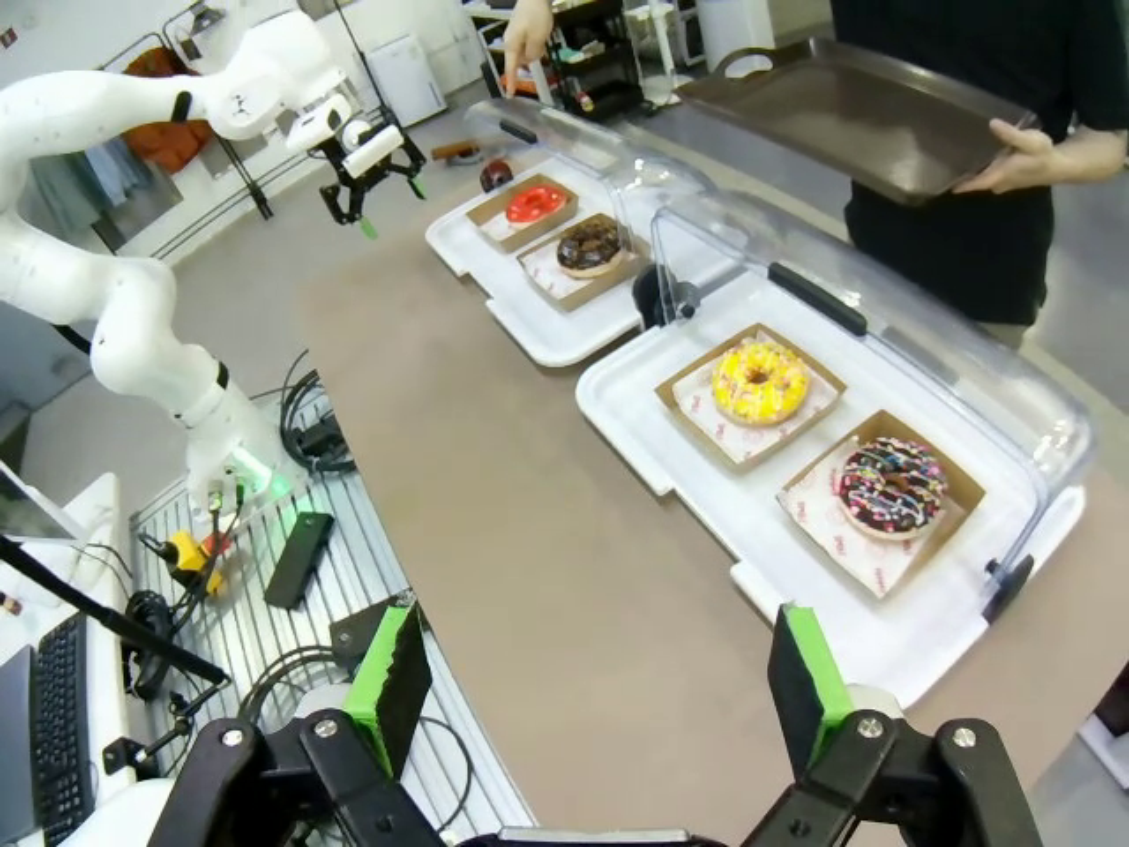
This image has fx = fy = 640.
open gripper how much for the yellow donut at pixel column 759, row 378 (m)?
around 0.092 m
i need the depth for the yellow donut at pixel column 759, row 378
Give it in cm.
around 60.5 cm
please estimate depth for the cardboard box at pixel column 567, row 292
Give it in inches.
around 31.4 in
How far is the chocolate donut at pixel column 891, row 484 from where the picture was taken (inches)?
around 19.0 in
